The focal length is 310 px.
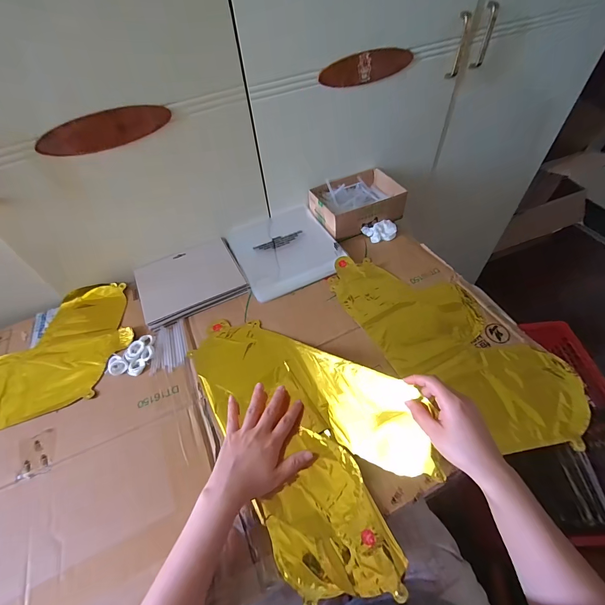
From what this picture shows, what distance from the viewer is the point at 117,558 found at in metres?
0.37

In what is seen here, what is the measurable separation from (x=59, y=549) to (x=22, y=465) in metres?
0.14

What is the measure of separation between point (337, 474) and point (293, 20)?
0.78 metres

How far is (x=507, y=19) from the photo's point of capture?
913mm

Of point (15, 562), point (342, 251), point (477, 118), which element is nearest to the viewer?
point (15, 562)

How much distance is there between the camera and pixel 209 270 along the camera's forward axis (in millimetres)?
696

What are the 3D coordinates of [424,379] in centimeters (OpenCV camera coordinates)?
(14.6, 9.2, 37.0)

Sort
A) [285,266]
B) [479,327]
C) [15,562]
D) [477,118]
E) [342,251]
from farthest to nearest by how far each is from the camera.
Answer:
[477,118]
[285,266]
[342,251]
[479,327]
[15,562]

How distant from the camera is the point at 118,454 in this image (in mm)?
438

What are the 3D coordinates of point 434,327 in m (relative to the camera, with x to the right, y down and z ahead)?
(0.227, 0.044, 0.534)

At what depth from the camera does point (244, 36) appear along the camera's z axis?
2.002 feet

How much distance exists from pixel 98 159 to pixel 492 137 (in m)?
1.15

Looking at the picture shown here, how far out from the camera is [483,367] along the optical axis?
48.4cm

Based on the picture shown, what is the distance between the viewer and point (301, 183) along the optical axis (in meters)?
0.71

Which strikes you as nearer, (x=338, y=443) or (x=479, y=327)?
(x=338, y=443)

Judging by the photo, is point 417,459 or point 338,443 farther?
point 338,443

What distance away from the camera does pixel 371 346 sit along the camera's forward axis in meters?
0.52

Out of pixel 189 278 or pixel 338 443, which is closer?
pixel 338 443

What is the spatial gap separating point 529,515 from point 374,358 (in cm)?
25.7

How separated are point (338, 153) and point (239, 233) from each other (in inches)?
11.25

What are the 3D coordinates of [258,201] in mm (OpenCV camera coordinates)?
(-100, -230, 706)

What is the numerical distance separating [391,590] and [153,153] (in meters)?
0.76

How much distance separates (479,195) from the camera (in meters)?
1.17
